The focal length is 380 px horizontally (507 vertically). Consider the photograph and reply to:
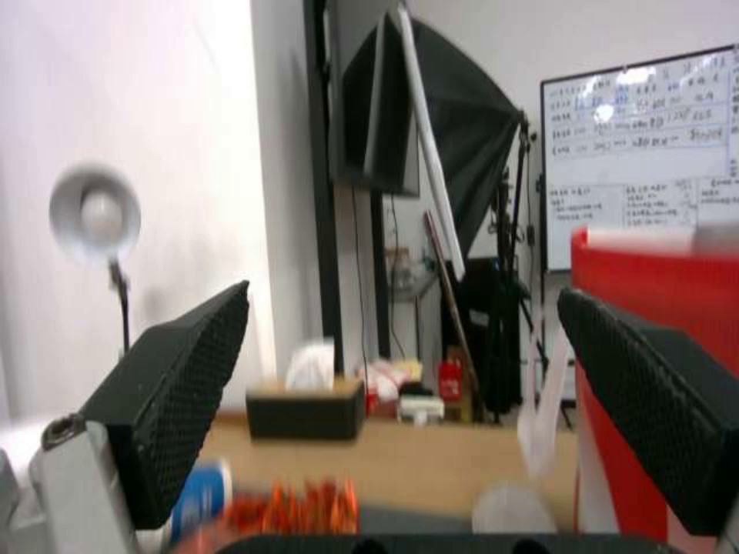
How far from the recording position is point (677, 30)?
81.37 inches

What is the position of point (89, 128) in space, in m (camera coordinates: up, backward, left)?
(0.281, -0.932, 0.710)

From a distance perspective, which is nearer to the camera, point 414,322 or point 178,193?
point 178,193

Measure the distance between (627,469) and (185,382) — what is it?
0.217m

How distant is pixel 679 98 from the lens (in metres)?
2.038

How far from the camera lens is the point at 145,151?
88.8 centimetres

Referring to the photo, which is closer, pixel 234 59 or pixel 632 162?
pixel 234 59

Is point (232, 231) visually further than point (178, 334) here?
Yes

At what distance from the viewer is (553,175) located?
2.258 metres

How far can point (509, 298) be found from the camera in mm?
2041

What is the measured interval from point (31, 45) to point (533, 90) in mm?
2367

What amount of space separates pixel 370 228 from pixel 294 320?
0.532 m

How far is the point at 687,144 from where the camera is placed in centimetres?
203.8

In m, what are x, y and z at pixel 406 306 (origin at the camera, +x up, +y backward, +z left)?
(-0.115, -1.912, -0.177)

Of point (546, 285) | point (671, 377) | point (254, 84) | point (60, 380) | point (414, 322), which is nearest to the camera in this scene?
point (671, 377)

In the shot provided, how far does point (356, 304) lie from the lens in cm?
121.5

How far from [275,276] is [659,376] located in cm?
85.2

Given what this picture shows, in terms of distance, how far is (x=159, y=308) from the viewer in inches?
36.21

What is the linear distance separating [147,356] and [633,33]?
278.5 centimetres

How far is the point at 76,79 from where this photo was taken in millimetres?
930

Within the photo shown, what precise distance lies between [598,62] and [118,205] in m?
2.496

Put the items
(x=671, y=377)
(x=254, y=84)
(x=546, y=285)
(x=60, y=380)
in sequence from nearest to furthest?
(x=671, y=377), (x=254, y=84), (x=60, y=380), (x=546, y=285)

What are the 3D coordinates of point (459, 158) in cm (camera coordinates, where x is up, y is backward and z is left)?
(28.8, -122.0, -28.9)
